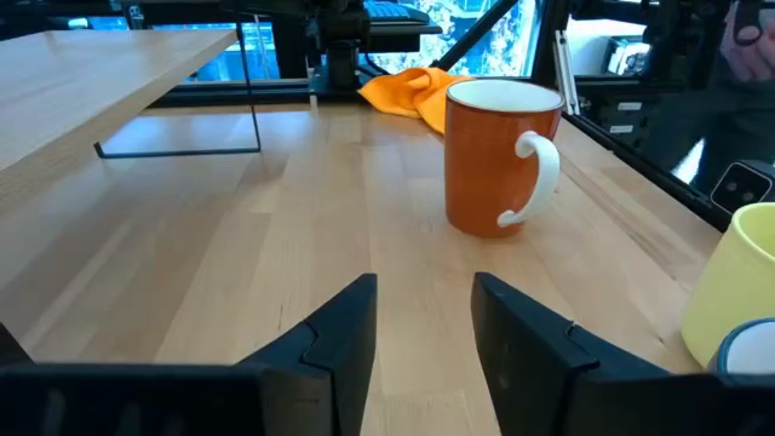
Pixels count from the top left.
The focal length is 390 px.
Q1. Would a 2 inches advance of the TCP along its approach vector fall short of the yellow-green mug near (733, 296)?
a: Yes
b: No
A1. a

Q2. Please say distance from gripper finger tip until the handle near (530, 143).
a: 15.5 inches
b: 8.1 inches
A2. b

Q3. You're looking through the wrist camera. How would you move to aim straight at the yellow-green mug near (733, 296)?
a: left by 6.7 inches; up by 2.0 inches
b: right by 6.7 inches; up by 2.0 inches
c: right by 6.7 inches; down by 2.0 inches
d: left by 6.7 inches; down by 2.0 inches
A3. c

